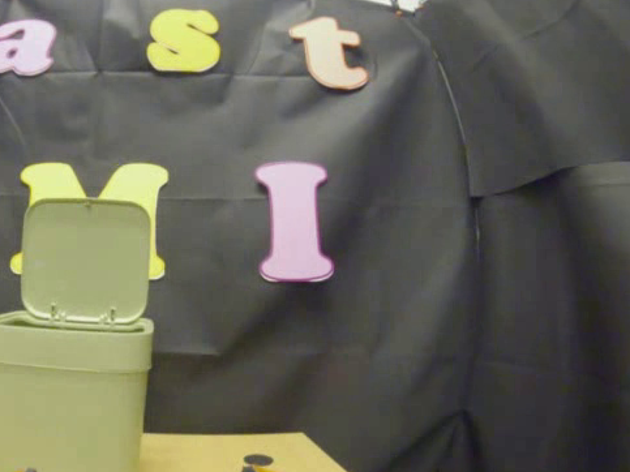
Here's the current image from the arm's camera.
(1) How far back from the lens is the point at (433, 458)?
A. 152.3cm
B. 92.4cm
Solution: B
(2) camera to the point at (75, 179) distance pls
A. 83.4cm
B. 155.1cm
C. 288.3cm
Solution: A
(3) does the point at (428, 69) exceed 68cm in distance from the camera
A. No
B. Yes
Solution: B
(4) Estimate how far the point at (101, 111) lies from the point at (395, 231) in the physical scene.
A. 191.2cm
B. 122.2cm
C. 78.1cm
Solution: C
